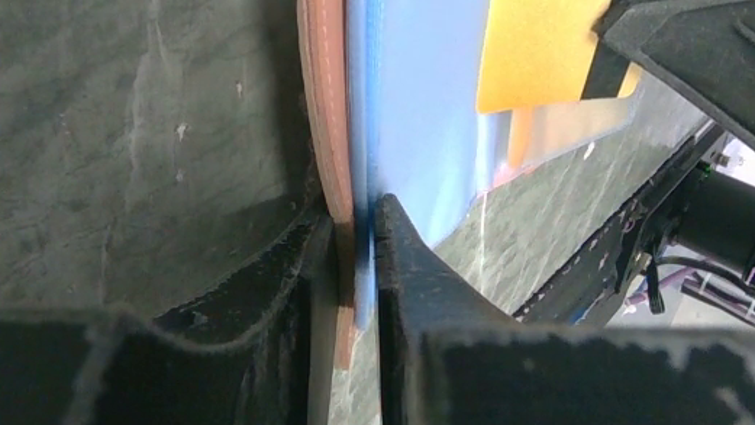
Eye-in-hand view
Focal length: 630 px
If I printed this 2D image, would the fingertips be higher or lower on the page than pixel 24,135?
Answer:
lower
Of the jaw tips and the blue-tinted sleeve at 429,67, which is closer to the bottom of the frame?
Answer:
the jaw tips
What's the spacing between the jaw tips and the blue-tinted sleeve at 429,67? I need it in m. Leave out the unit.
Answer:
0.036
